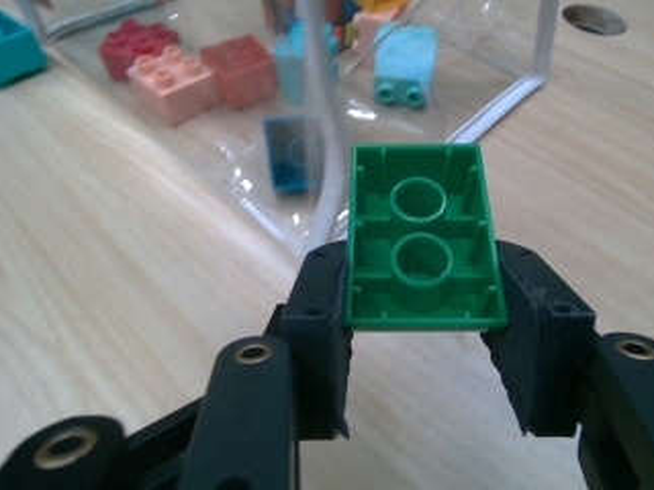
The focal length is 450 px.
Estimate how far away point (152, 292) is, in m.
0.17
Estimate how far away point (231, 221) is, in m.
0.20
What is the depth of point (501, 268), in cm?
8.9
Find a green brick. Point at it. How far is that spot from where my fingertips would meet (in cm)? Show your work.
Where the fingertips would meet: at (416, 271), depth ≈ 11.2 cm
Green brick: at (419, 239), depth ≈ 9.4 cm
Ahead = object depth − fingertip depth = 9.4 − 11.2 = -1.8 cm
Right of the fingertips ≈ -0.1 cm
Down from the fingertips ≈ -0.8 cm
Total distance = √(ahead² + right² + down²) = √((-1.8)² + (-0.1)² + (-0.8)²) = 2.0 cm
